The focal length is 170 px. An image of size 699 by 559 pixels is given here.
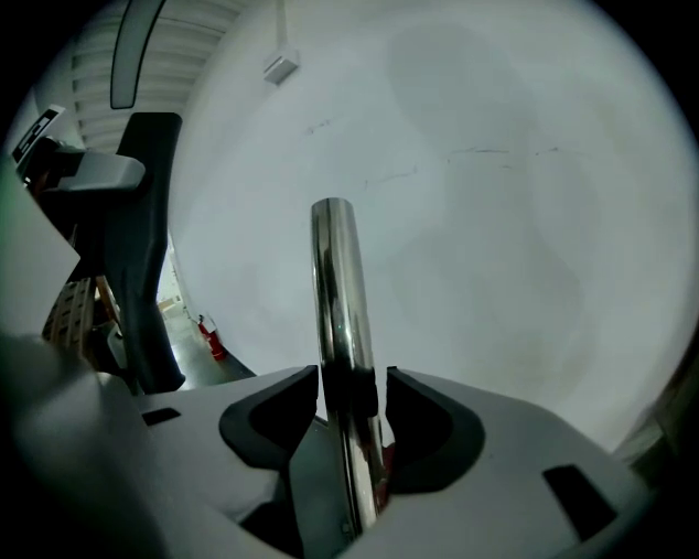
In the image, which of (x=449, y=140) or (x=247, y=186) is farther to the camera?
(x=247, y=186)

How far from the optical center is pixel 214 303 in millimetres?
958

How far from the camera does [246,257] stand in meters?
0.535

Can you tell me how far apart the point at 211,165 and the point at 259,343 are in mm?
867

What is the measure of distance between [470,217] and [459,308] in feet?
0.465

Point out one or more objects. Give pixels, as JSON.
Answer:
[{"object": "wand", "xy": [332, 286]}]

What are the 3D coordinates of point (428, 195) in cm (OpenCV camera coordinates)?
(11.7, -12.5, 21.9)

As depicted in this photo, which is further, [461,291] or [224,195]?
[224,195]

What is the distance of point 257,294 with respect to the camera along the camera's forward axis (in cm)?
56.6

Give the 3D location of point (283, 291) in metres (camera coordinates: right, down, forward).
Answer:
(-0.194, 0.036, 0.471)

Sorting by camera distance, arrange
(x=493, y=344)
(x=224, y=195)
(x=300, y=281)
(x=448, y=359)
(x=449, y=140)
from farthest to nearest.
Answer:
(x=224, y=195), (x=300, y=281), (x=448, y=359), (x=493, y=344), (x=449, y=140)

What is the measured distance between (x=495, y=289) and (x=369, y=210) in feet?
0.787

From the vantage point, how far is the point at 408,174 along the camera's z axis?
0.734 feet

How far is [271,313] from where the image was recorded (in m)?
0.548

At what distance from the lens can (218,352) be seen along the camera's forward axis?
1162 millimetres

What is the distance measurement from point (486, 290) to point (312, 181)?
1.230 feet

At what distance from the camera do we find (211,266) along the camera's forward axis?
2.575 ft

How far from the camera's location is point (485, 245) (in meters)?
0.197
